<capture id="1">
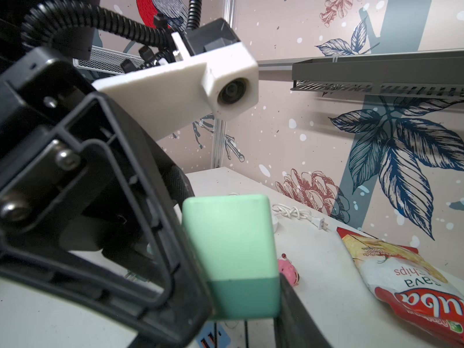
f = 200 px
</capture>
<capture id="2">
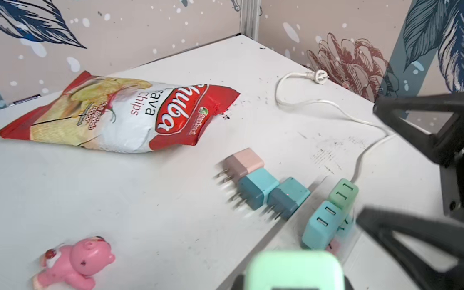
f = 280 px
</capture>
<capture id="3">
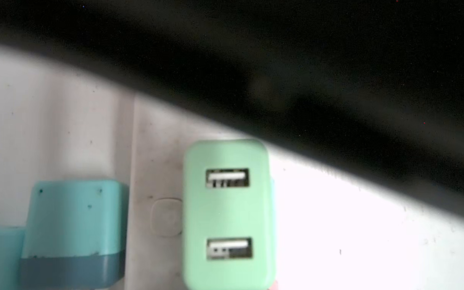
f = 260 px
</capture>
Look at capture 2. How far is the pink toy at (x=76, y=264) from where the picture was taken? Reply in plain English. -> From where the picture was taken, the pink toy at (x=76, y=264) is about 31.5 cm away.
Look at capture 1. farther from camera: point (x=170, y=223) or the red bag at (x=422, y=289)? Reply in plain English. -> Comparing the red bag at (x=422, y=289) and point (x=170, y=223), the more distant object is the red bag at (x=422, y=289).
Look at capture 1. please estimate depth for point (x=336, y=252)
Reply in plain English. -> The distance from the camera to point (x=336, y=252) is 46.1 cm.
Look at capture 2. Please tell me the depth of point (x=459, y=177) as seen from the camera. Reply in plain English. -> The estimated depth of point (x=459, y=177) from the camera is 18.1 cm.
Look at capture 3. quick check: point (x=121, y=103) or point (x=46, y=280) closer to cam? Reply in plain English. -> When point (x=121, y=103) and point (x=46, y=280) are compared by distance to the camera, the closer is point (x=46, y=280).
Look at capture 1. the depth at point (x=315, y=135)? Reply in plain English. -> Point (x=315, y=135) appears at a camera distance of 64.6 cm.
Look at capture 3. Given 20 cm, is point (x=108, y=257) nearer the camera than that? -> yes
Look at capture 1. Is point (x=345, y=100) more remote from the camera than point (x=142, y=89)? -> yes
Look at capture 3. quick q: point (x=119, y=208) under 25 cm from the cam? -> yes
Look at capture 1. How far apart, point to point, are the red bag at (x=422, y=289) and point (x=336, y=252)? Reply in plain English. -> Measured in 3D, the distance from the red bag at (x=422, y=289) to point (x=336, y=252) is 16.1 cm.
